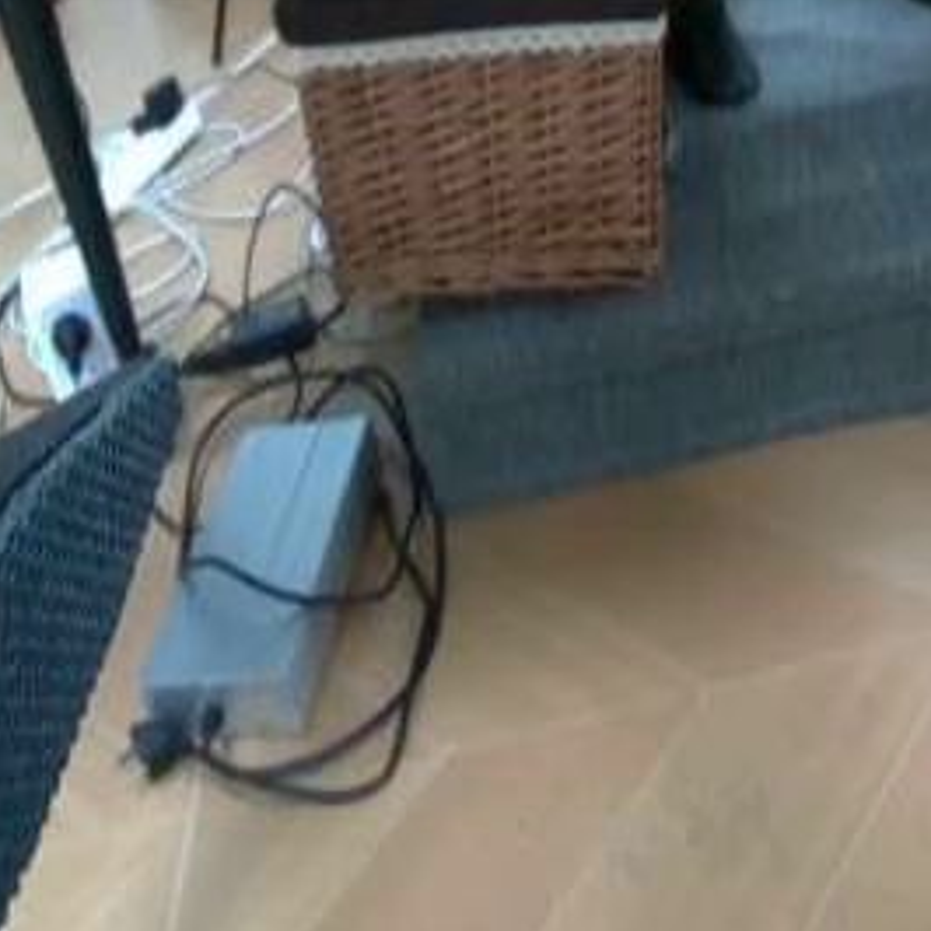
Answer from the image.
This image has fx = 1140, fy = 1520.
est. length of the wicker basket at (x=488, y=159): 0.29 m
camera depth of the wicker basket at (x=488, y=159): 0.96 m
